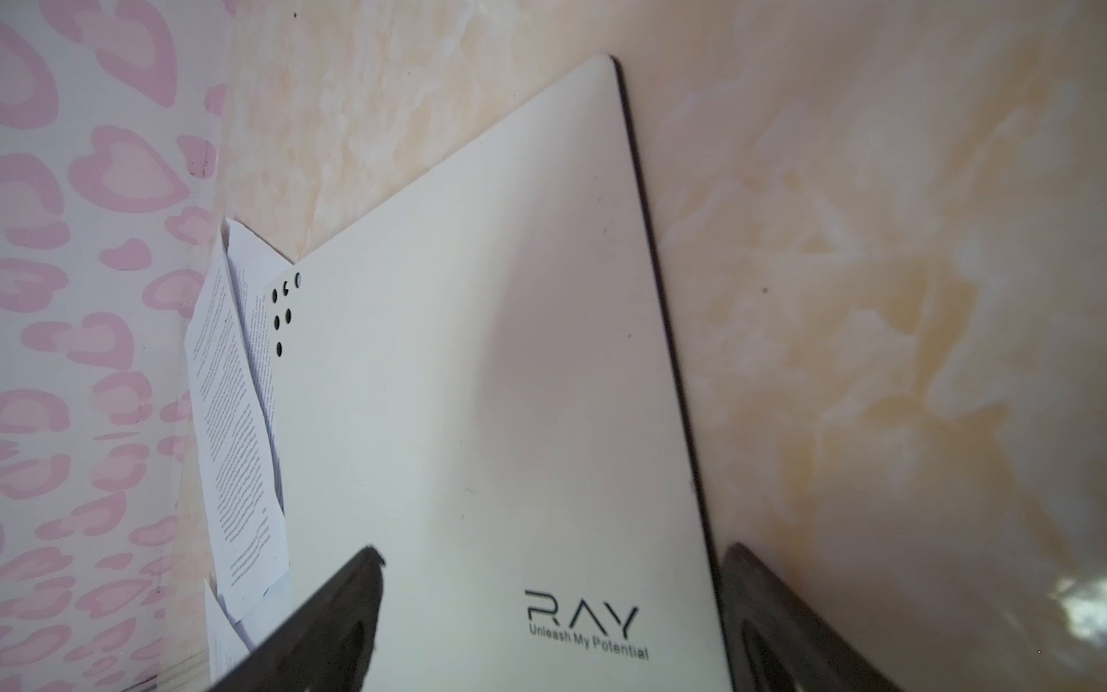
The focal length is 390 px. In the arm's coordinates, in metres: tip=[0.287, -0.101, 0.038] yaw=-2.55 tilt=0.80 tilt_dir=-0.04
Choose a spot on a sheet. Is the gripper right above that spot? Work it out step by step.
Sheet: pixel (248, 539)
Where the gripper would land: (604, 525)
Error right in the picture ≈ -0.353 m
Error up in the picture ≈ -0.112 m
Picture right, in the arm's axes = (cos(yaw), sin(yaw)) = (cos(-2.55), sin(-2.55)) = (-0.830, -0.558)
Picture up, in the arm's axes = (-sin(yaw), cos(yaw)) = (0.558, -0.830)
Move = error right · picture right + error up · picture up = -0.353 · (-0.830, -0.558) + (-0.112) · (0.558, -0.830) = (0.230, 0.290) m
Goal = tip + move = (0.287, -0.101) + (0.230, 0.290) = (0.517, 0.189) m
Distance to move = √(0.230² + 0.290²) = 0.370 m
Lined up (within 0.02 m)? 0.370 ≥ 0.02, so no
